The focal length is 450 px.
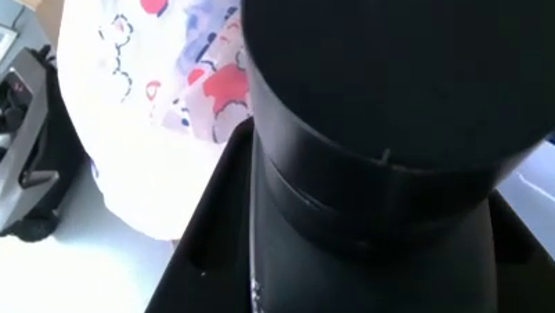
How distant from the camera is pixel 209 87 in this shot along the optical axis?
0.36 m

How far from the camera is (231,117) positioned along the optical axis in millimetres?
361

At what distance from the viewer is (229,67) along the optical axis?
36.7cm

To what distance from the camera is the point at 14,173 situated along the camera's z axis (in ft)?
5.17

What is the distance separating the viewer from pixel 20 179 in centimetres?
157.2

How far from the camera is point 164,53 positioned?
0.32 metres

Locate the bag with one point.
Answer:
(155, 85)

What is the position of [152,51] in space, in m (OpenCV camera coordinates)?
(-0.085, -0.072, 0.316)

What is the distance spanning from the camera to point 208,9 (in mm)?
346

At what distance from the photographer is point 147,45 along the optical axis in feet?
1.03

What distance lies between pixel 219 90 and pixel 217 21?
0.05 m

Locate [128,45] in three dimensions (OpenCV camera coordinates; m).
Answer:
(-0.099, -0.074, 0.305)
